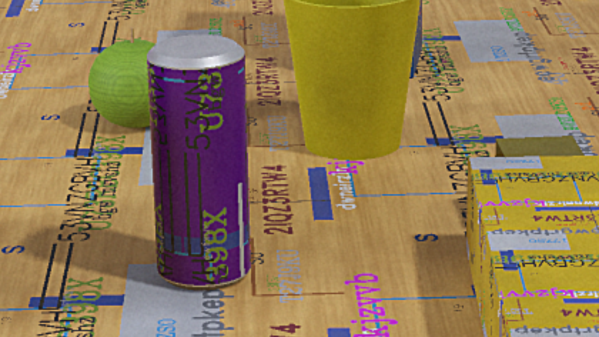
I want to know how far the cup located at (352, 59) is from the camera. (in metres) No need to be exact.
1.16 m.
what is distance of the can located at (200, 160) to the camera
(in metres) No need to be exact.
0.97 m.
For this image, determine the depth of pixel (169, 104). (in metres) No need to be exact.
0.96 m.
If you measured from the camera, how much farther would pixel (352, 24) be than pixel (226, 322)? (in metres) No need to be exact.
0.19 m.
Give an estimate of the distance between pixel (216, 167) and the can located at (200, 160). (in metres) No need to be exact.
0.01 m.
